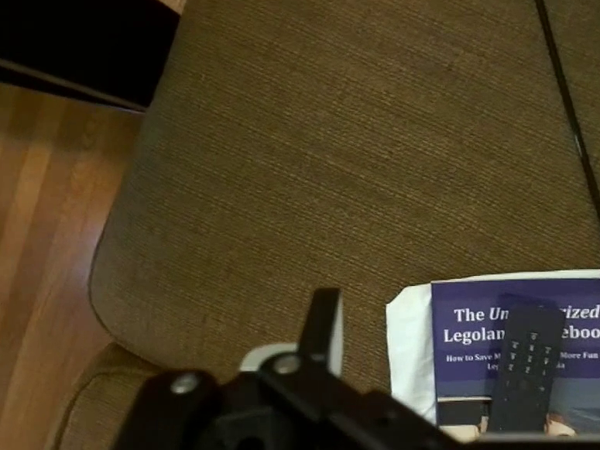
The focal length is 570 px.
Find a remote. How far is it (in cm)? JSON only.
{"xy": [527, 373], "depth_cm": 46.2}
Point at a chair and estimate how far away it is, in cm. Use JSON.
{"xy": [349, 166], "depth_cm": 50.3}
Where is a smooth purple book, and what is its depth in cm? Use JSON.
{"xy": [469, 350], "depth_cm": 48.6}
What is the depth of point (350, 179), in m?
0.504
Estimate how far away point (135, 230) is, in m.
0.543
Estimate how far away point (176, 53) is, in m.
0.528
